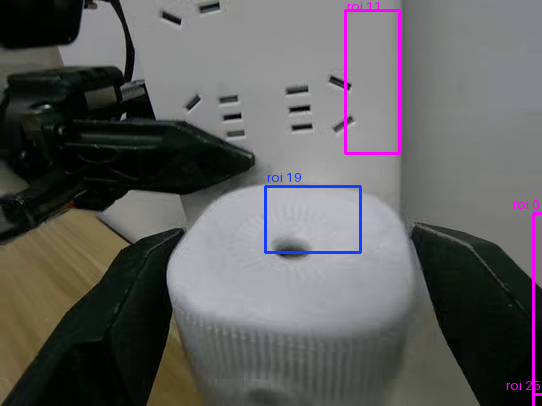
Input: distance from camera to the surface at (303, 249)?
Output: Its depth is about 8.7 centimeters.
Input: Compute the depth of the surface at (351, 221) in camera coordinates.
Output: About 9.1 centimeters from the camera.
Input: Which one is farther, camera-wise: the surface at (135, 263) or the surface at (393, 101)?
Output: The surface at (393, 101) is the more distant one.
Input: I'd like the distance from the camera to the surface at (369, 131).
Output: I'd estimate 11.5 centimeters.
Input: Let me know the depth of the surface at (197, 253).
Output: 7.9 centimeters.
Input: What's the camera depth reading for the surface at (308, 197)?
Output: Somewhere near 9.8 centimeters.
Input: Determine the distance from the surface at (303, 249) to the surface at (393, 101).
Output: approx 6.0 centimeters
